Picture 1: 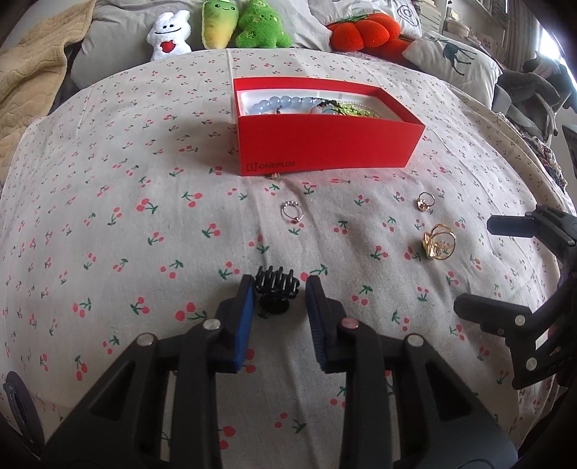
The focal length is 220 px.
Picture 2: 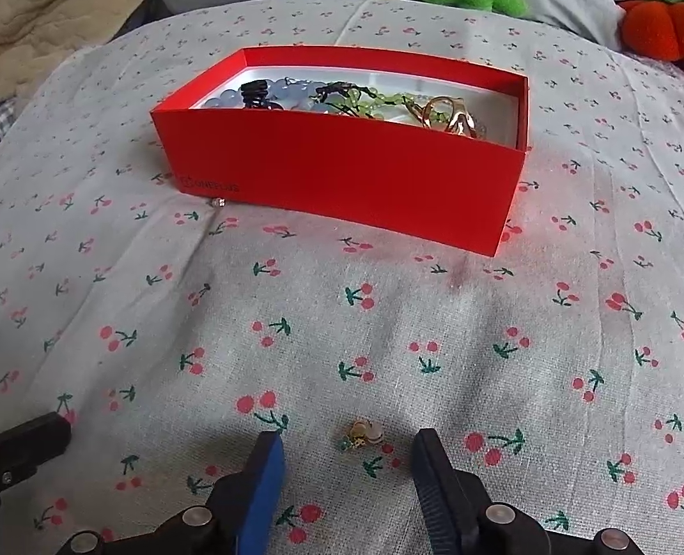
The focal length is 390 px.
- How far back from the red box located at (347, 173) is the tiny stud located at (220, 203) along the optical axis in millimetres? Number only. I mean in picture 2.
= 39
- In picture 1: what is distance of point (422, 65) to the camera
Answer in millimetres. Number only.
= 527
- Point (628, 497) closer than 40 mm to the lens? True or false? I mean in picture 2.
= false
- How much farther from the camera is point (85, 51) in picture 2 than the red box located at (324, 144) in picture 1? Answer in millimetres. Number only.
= 378
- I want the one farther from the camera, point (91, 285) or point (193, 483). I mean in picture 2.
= point (91, 285)
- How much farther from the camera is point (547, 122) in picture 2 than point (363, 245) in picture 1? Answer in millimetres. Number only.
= 110
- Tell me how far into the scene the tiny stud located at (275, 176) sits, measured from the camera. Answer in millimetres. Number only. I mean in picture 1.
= 183
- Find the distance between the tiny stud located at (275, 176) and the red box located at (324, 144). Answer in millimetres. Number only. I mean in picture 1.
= 49
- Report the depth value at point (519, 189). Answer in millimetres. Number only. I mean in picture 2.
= 199
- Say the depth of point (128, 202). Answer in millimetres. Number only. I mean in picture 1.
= 147
